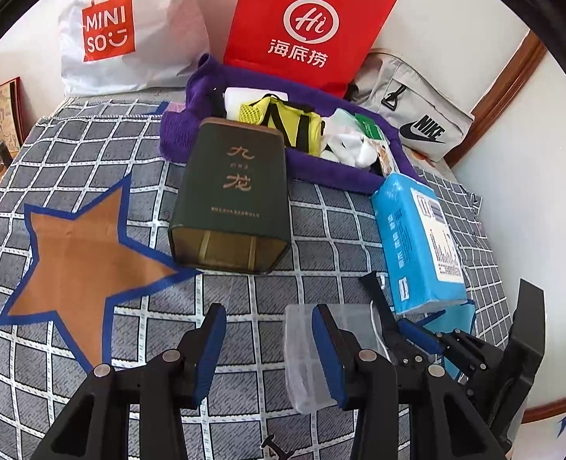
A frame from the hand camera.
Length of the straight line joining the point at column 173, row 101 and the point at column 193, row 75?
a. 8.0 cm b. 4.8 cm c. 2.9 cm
b. 4.8 cm
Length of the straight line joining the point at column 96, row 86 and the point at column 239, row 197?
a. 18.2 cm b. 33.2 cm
b. 33.2 cm
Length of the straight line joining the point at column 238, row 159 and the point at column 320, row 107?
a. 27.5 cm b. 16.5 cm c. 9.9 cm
a. 27.5 cm
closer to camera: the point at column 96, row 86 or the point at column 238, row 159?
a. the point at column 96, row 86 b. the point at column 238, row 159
b. the point at column 238, row 159
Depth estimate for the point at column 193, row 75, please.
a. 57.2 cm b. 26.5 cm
b. 26.5 cm
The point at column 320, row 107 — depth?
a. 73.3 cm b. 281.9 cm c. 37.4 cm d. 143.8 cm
c. 37.4 cm
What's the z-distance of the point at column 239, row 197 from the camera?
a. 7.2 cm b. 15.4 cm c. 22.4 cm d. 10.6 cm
b. 15.4 cm
